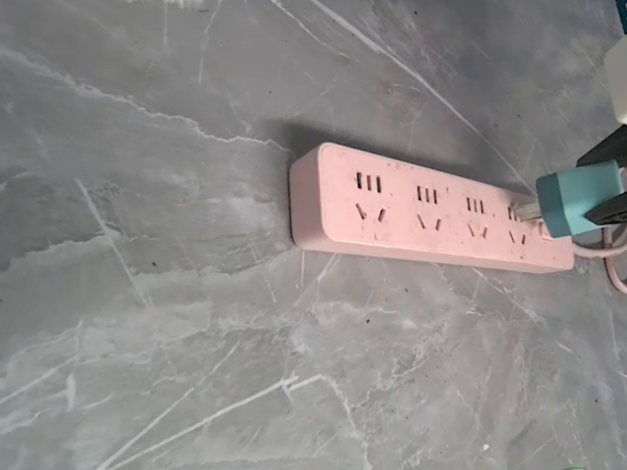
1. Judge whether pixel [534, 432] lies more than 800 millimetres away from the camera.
nope
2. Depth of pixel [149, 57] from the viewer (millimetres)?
Depth: 236 millimetres.
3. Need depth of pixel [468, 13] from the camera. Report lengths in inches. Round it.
16 inches.
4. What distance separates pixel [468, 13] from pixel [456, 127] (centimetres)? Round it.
Around 10 centimetres.
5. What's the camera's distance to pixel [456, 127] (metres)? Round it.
Close to 0.36 metres.
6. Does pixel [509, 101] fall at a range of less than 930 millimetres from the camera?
yep
